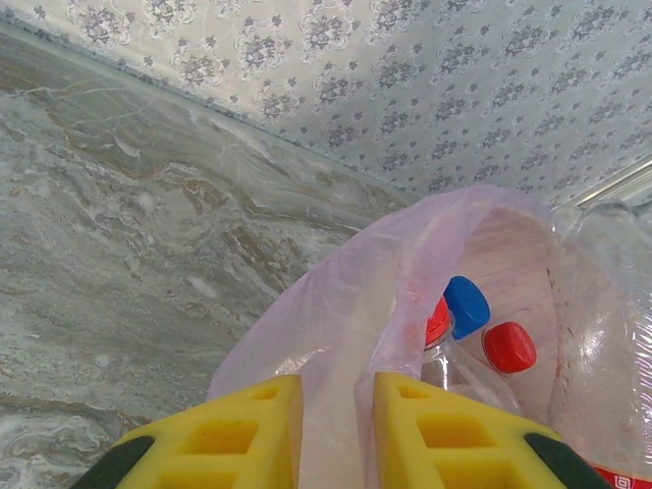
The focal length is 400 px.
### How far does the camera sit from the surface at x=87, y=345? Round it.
33 cm

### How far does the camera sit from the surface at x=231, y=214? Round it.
48 cm

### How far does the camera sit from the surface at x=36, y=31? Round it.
46 cm

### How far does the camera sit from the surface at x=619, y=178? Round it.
78 cm

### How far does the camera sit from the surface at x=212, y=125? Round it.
54 cm

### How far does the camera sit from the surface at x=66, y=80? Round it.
44 cm

